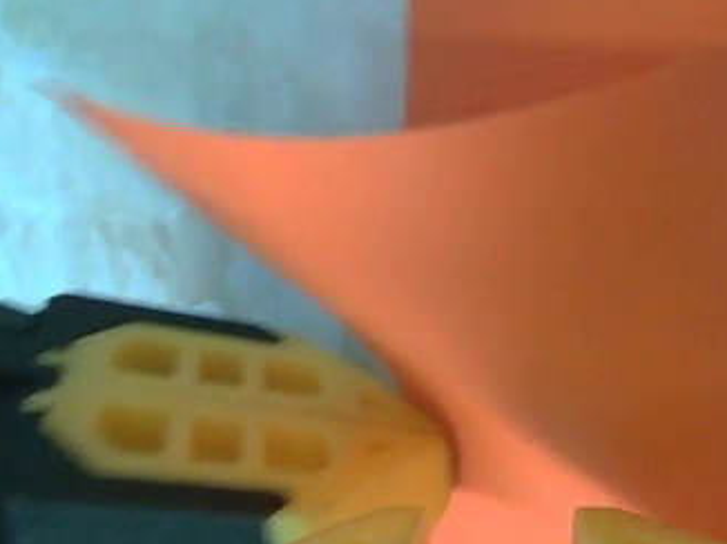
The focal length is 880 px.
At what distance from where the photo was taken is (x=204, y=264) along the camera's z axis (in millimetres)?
213

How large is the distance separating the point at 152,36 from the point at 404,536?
15.6 cm

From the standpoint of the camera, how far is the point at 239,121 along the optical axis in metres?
0.186

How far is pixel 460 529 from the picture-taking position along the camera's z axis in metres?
0.155

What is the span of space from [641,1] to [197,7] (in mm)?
112

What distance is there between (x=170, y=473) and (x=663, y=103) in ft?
0.264

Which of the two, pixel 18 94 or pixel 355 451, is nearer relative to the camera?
pixel 355 451

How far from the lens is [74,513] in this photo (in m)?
0.117

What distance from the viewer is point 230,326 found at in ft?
0.513

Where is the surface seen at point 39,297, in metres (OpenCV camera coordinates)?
(-0.108, 0.008, 0.315)

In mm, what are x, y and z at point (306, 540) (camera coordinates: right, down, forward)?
(-5, 25, 84)

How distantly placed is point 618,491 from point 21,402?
84 mm

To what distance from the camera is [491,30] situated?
0.125 metres

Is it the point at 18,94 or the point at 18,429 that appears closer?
the point at 18,429

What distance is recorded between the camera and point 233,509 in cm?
12.0

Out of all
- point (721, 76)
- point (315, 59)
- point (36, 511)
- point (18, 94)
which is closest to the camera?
point (721, 76)

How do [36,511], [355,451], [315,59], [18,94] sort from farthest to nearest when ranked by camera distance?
[18,94] > [315,59] > [355,451] > [36,511]

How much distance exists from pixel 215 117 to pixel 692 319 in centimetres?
12.2

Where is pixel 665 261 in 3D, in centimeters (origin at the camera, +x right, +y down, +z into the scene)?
(3.7, -0.1, 10.5)

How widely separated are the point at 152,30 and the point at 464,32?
10.2 centimetres

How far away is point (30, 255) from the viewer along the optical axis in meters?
0.311

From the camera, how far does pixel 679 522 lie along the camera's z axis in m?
0.113

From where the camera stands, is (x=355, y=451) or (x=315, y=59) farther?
(x=315, y=59)
